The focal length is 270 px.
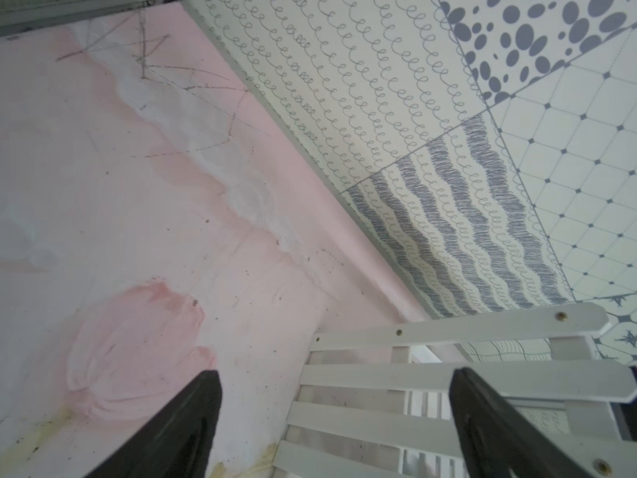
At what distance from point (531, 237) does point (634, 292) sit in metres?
0.205

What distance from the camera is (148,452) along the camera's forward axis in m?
0.065

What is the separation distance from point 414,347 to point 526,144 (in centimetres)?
30.8

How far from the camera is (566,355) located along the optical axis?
16.8 cm

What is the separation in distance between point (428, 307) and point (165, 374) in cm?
56.2

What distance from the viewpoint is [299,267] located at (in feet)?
1.279

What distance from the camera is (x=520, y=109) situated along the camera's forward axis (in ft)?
1.079

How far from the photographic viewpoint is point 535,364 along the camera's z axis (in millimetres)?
171

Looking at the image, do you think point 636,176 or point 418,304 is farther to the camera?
point 418,304

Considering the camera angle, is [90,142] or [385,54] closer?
[90,142]

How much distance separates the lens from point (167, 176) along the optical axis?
299 mm

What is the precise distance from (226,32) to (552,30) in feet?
1.403

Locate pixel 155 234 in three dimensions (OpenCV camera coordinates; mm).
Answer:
(-160, -4, 276)

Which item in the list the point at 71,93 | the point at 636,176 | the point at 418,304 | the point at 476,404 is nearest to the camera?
the point at 476,404

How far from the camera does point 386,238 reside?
1.846 ft

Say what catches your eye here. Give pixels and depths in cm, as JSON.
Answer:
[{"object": "shelf", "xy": [372, 378], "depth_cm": 26.1}]

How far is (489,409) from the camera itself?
2.82 inches

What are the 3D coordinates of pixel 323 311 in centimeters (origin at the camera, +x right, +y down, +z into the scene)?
(1.0, 10.0, 39.7)
